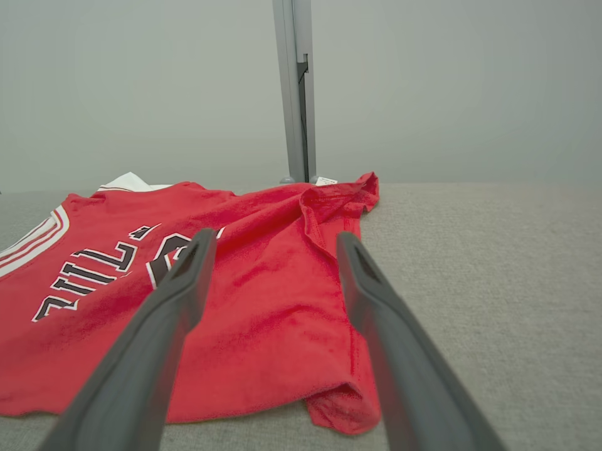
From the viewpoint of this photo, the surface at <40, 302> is 9.4 inches away.
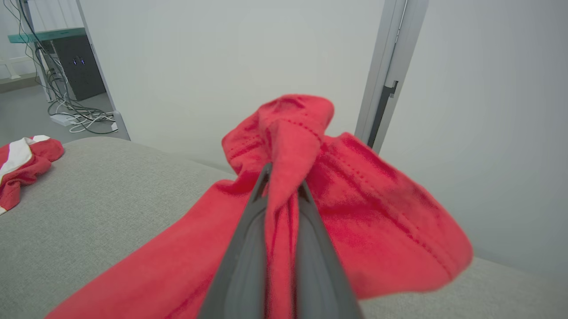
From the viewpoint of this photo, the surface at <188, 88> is 26.6 inches away.
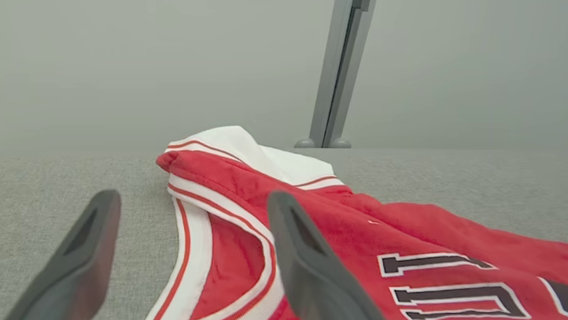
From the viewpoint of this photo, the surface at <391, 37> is 27.5 inches away.
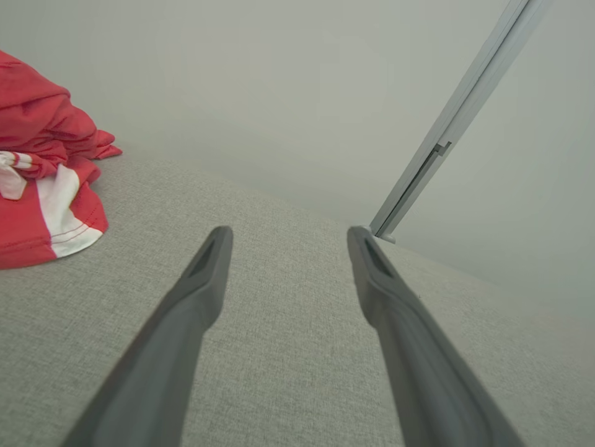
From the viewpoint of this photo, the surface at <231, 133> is 27.0 inches away.
